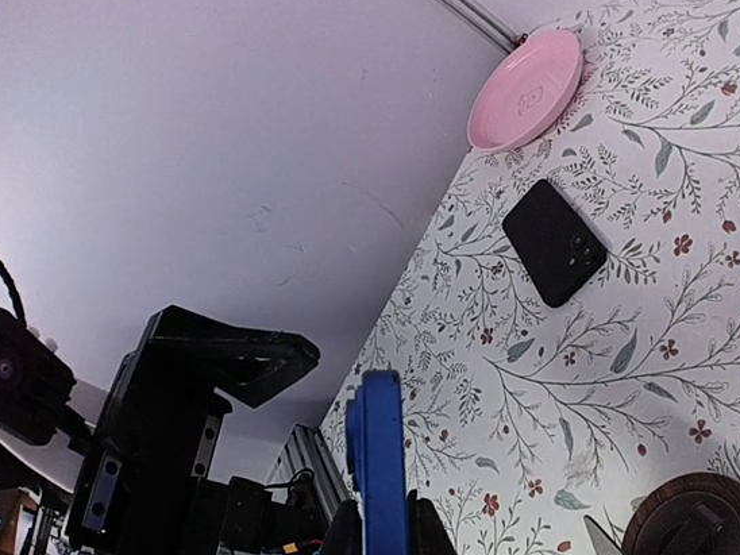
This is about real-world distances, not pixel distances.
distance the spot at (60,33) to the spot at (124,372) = 0.59 meters
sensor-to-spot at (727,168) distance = 0.26 meters
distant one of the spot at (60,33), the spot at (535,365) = The spot at (60,33)
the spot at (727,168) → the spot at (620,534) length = 0.27 meters
